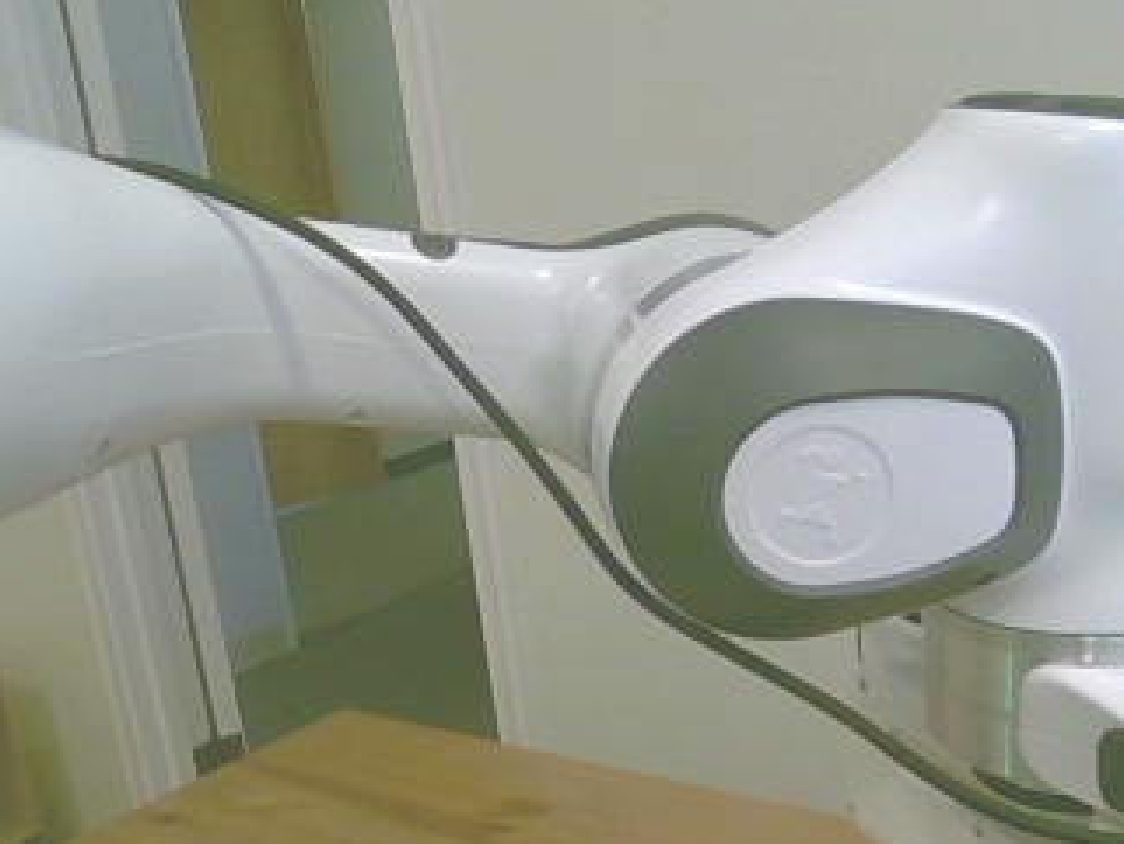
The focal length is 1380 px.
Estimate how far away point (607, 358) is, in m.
0.356
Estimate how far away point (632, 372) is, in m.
0.329
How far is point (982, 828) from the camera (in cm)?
43.1
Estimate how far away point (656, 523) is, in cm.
32.8
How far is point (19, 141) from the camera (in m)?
0.326
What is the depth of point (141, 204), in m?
0.359
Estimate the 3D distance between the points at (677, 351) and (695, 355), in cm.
0.5
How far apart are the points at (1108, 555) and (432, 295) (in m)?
0.206
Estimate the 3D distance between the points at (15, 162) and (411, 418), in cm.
14.6
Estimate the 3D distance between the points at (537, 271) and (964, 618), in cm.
16.7
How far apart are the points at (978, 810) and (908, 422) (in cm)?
17.0
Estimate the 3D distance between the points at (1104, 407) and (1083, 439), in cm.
0.9
